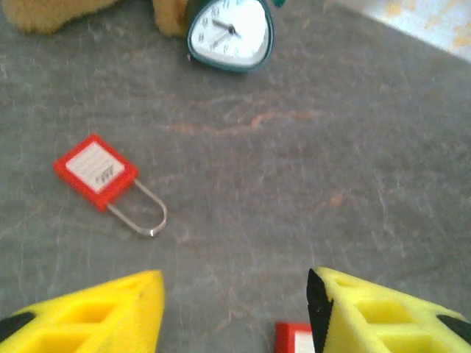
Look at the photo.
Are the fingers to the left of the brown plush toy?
no
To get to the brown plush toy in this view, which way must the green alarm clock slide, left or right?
left
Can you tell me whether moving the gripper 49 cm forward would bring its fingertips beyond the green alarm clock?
yes
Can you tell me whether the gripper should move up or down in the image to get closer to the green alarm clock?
up
